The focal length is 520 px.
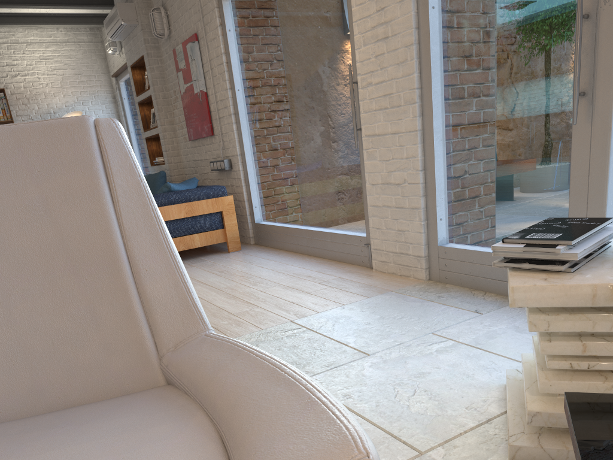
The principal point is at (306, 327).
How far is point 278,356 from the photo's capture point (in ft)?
7.77

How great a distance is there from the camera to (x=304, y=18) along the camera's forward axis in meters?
3.77

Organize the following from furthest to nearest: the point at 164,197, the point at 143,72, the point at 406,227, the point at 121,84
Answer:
the point at 121,84 → the point at 143,72 → the point at 164,197 → the point at 406,227

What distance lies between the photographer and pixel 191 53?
5.32m

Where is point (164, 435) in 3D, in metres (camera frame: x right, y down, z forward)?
(-0.24, 0.19, 0.90)

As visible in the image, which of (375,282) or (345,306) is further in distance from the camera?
(375,282)

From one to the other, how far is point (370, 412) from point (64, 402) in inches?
39.0

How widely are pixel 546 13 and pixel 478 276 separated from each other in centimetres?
127

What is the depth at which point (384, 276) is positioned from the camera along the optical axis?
350 centimetres

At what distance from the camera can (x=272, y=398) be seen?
0.82 meters

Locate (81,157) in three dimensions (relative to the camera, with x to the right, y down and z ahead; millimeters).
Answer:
(-495, -374, 1149)

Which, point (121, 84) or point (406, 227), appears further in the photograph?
point (121, 84)

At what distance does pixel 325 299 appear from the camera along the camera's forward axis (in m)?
3.16

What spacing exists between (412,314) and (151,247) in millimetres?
1783

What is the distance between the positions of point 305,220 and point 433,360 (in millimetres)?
2670

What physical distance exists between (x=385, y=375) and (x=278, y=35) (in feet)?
10.8

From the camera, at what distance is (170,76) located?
6.09 meters

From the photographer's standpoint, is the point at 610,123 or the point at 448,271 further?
the point at 448,271

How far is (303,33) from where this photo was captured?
3.82 metres

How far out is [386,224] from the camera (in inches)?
135

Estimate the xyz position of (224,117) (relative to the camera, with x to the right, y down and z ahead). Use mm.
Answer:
(-811, -2070, 5142)

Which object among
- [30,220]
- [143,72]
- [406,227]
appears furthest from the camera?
[143,72]

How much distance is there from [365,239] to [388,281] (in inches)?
19.8
